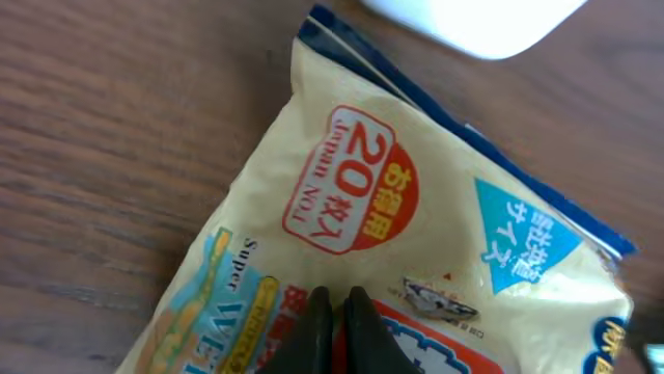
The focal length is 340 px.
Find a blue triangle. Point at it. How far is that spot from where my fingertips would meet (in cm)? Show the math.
Where the fingertips would meet: pixel (331, 307), depth ≈ 9.5 cm
Blue triangle: pixel (531, 240), depth ≈ 10.1 cm
Ahead = object depth - fingertip depth = 10.1 - 9.5 = 0.6 cm
Right of the fingertips ≈ 6.0 cm
Down from the fingertips ≈ -1.8 cm
Total distance = √(ahead² + right² + down²) = √(0.6² + 6.0² + (-1.8)²) = 6.3 cm
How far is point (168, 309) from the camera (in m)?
0.09
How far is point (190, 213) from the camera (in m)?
0.11
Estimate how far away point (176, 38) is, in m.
0.11
